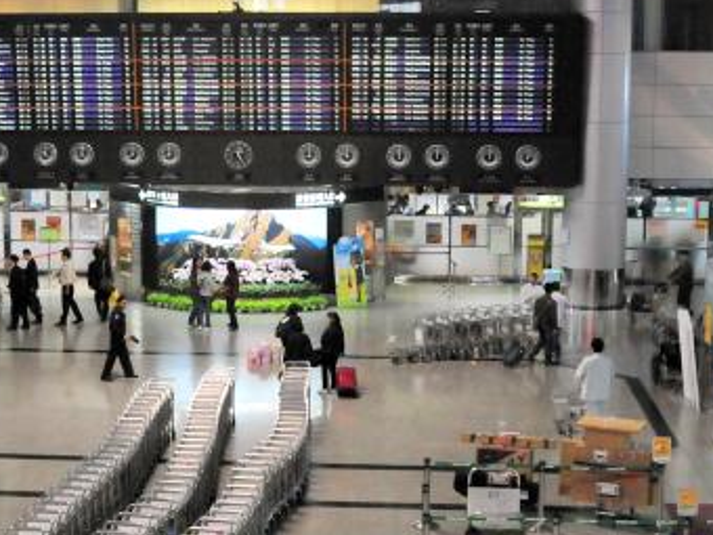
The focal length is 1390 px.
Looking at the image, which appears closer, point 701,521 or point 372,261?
point 701,521

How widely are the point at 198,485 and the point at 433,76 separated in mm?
11336

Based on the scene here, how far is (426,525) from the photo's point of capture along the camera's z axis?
41.2 ft

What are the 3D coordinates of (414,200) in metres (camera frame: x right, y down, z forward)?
(1.14, -1.36, 28.18)

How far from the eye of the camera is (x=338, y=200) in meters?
23.9

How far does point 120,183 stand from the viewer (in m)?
23.4

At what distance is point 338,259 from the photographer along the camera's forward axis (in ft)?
79.7

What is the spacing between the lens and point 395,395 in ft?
61.0

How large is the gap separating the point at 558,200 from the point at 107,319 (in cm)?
982

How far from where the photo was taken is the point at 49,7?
2707 cm

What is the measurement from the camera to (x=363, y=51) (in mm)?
22660

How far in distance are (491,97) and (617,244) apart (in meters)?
3.24

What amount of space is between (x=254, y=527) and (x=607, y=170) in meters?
12.4

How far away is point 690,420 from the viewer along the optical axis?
57.6 ft

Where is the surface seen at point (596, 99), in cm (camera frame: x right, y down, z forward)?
(386, -272, 2274)

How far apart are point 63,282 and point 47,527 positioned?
11.3 meters

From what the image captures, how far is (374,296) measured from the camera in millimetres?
25035

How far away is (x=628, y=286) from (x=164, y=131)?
9168mm

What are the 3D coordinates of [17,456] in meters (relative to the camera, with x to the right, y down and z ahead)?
(-3.81, 2.12, 15.52)

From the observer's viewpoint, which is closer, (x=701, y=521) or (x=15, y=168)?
(x=701, y=521)

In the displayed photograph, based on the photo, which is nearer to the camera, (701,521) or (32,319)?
(701,521)
